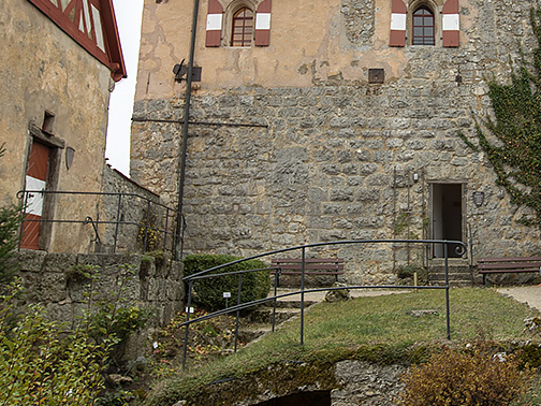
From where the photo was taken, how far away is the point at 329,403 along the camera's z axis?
1027 centimetres

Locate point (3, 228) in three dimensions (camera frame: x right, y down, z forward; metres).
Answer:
(-2.54, 0.19, 7.69)

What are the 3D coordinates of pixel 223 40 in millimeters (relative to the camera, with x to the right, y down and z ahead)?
(-1048, -3835, 16774)

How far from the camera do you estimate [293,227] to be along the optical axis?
52.6 ft

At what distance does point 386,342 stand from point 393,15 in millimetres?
10545

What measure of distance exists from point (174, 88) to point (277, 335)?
9255mm

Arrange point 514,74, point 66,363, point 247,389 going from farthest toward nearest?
point 514,74 → point 247,389 → point 66,363

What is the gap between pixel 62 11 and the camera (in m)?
11.1

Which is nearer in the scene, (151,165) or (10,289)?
(10,289)

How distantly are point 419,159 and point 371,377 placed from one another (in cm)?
937

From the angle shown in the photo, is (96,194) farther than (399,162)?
No

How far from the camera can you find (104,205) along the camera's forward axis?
12810 mm

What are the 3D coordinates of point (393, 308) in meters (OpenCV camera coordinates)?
(1.80, 1.50, 10.37)

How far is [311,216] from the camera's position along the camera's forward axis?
16.0 meters

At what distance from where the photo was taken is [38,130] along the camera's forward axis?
10.5 m

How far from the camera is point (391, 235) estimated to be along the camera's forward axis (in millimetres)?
15398

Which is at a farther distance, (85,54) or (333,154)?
(333,154)

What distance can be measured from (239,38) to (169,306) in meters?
7.94

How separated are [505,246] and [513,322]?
24.5ft

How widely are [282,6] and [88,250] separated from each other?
7507mm

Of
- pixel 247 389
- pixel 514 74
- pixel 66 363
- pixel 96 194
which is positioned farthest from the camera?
pixel 514 74

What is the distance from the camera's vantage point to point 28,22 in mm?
10181

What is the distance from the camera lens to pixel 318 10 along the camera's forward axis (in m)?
16.3
